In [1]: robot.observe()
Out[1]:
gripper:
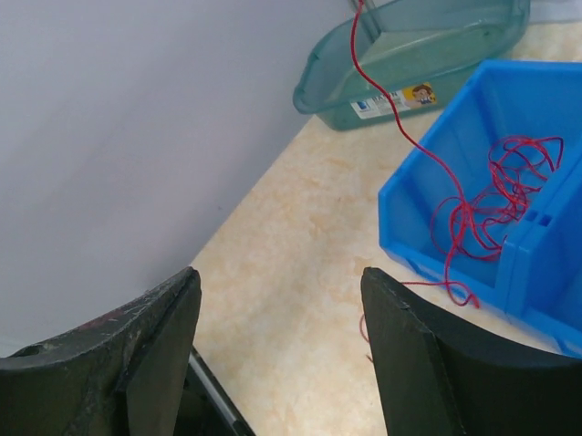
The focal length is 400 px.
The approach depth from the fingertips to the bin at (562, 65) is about 281 mm.
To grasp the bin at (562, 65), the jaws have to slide right.
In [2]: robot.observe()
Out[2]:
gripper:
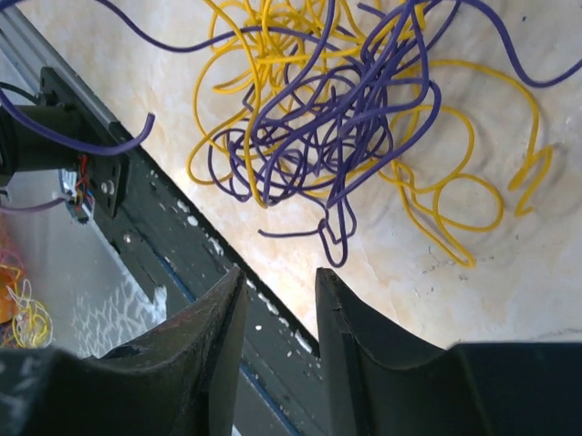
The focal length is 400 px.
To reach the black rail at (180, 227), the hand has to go left.
